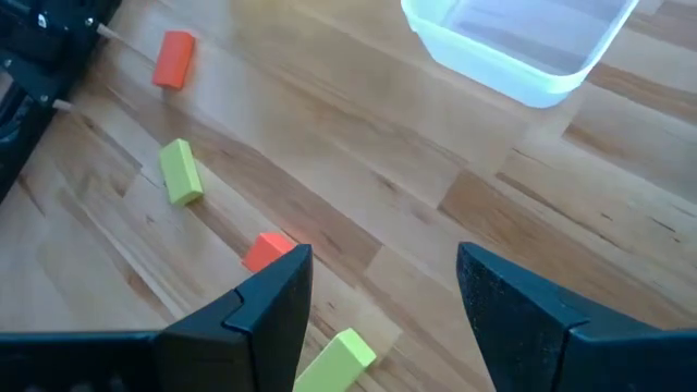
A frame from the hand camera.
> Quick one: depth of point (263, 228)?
Roughly 12.6 inches.
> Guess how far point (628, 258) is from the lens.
Roughly 8.9 inches.
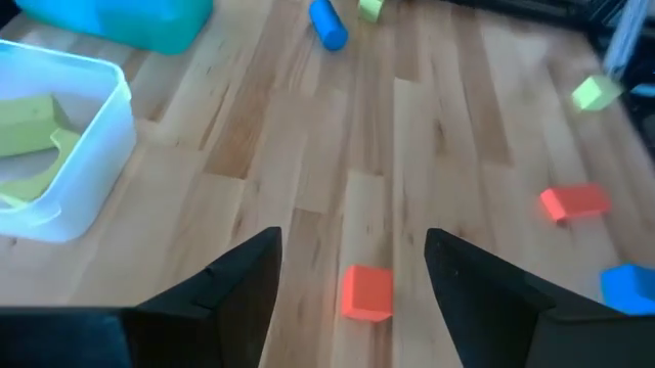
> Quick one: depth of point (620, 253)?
Roughly 12.4 inches.
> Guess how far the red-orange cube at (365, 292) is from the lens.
Roughly 8.9 inches.
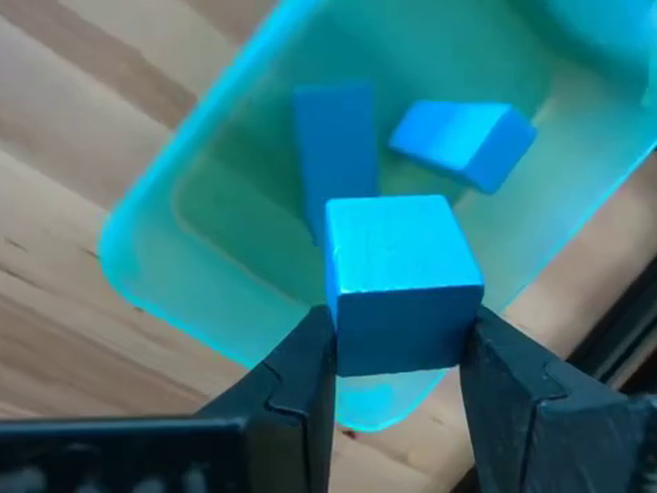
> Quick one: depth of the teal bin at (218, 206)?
Roughly 8.0 inches.
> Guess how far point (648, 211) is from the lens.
Roughly 9.8 inches.
